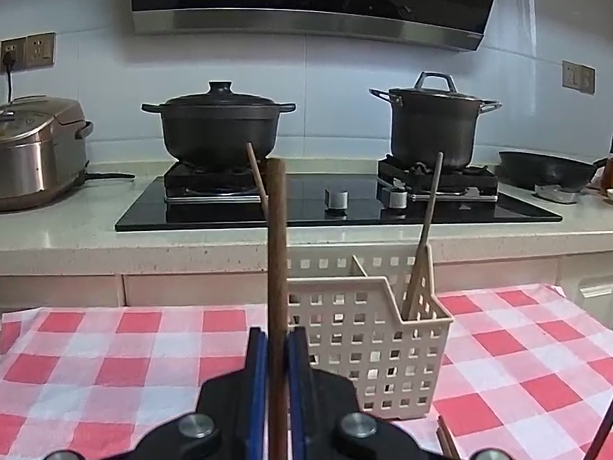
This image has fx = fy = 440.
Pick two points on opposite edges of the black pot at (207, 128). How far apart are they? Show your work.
Physical size ~ 23.5 cm
Opposite edges: (156, 105), (274, 145)
Size in pixels = sqrt((274 - 156)**2 + (145 - 105)**2) = 125 px
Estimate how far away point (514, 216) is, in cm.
71.9
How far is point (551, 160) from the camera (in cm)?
105.2
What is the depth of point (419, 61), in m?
1.108
